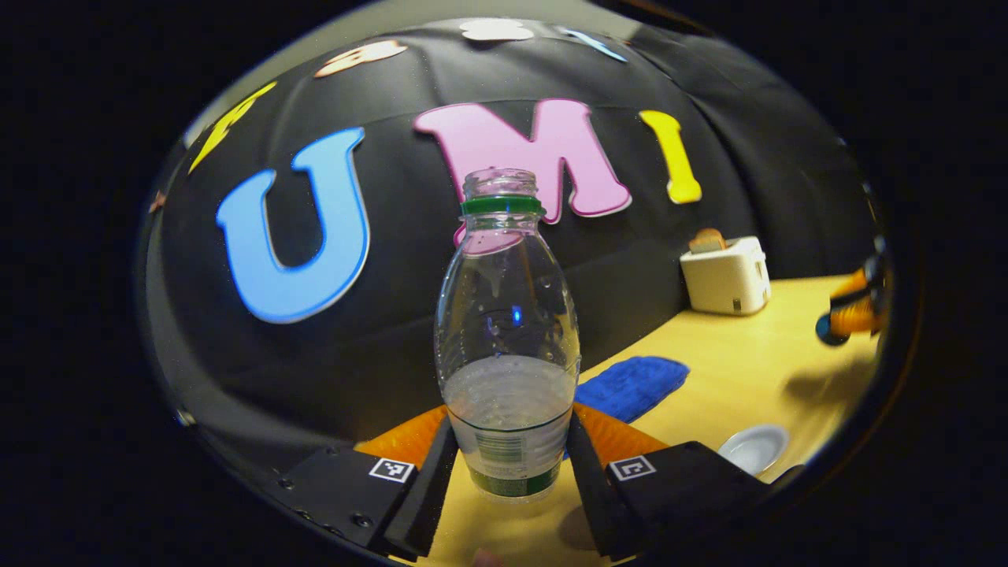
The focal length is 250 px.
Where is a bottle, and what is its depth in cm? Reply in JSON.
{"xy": [505, 321], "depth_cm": 8.3}
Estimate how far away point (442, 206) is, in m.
0.328
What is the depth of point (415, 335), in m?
0.340
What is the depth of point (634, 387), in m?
0.333
